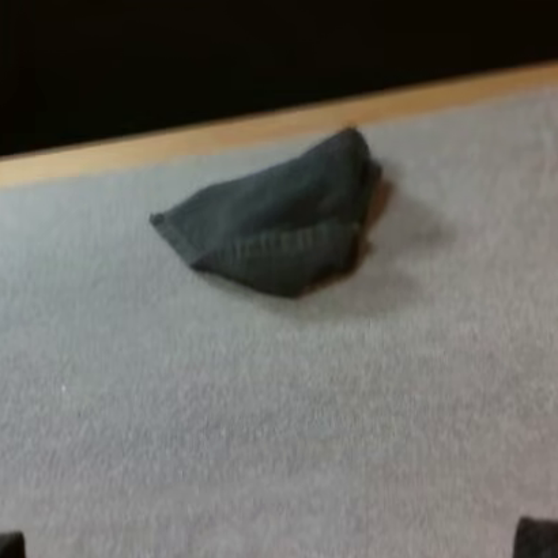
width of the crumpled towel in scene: 14.7 cm
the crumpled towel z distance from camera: 60.1 cm
